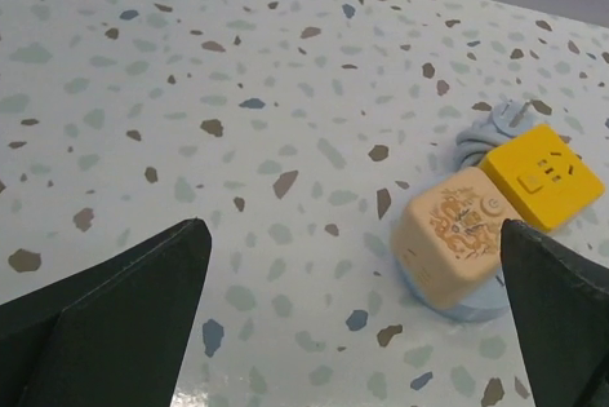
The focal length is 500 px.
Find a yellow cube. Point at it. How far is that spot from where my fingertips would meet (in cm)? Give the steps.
Where the fingertips would meet: at (353, 232), depth ≈ 14.8 cm
Yellow cube: at (534, 169), depth ≈ 30.7 cm
Ahead = object depth - fingertip depth = 30.7 - 14.8 = 15.9 cm
Right of the fingertips ≈ 10.2 cm
Down from the fingertips ≈ -1.2 cm
Total distance = sqrt(ahead^2 + right^2 + down^2) = sqrt(15.9^2 + 10.2^2 + (-1.2)^2) = 18.9 cm
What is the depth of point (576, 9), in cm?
59.8
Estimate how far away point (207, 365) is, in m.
0.290
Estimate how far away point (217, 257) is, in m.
0.328
